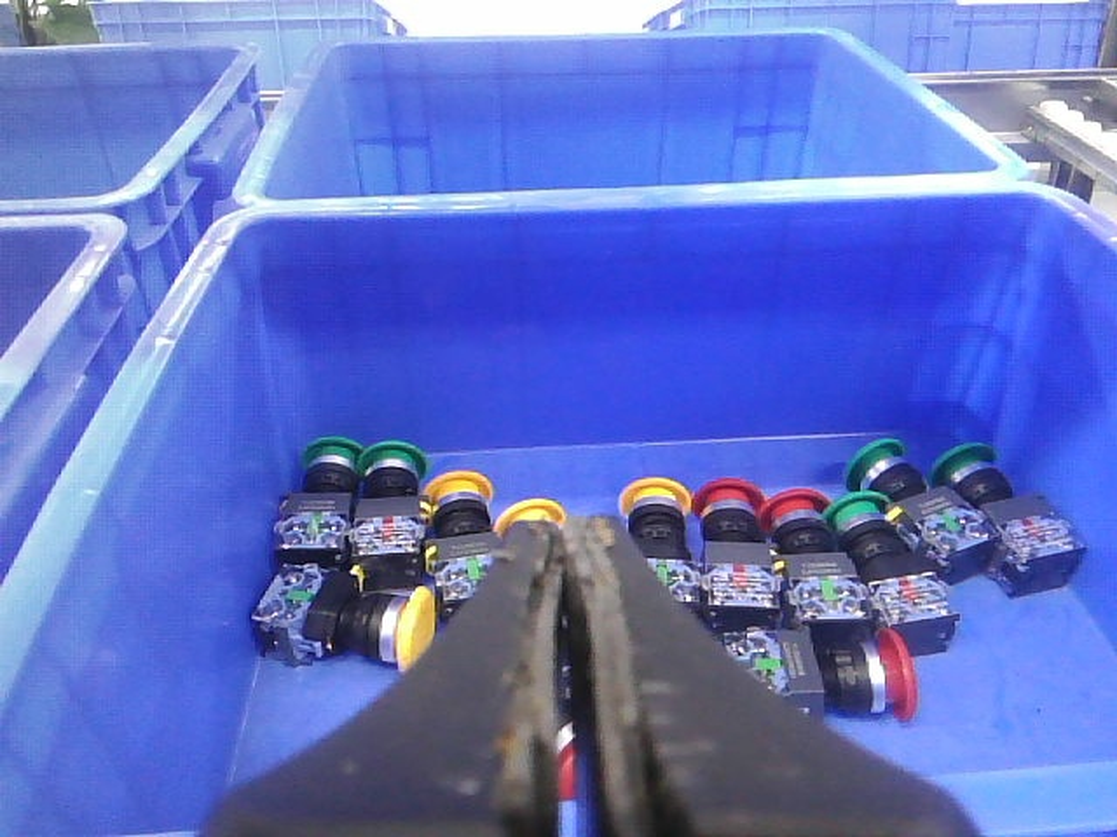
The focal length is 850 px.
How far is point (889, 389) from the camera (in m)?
0.508
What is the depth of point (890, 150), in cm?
59.6
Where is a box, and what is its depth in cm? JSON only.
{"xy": [409, 117], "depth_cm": 69.9}
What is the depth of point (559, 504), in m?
0.437
